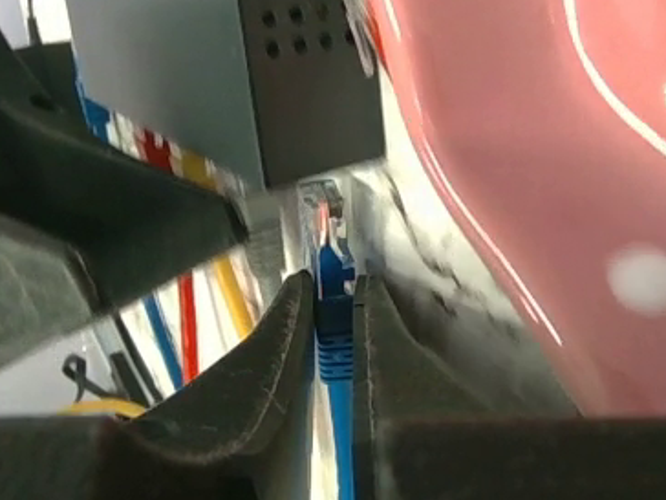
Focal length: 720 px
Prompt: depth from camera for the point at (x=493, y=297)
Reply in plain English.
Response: About 0.117 m from the camera.

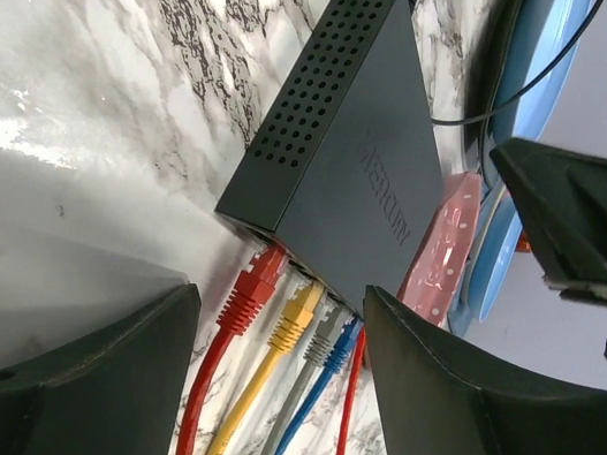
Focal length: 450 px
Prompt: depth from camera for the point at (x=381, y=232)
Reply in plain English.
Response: About 0.218 m from the camera.

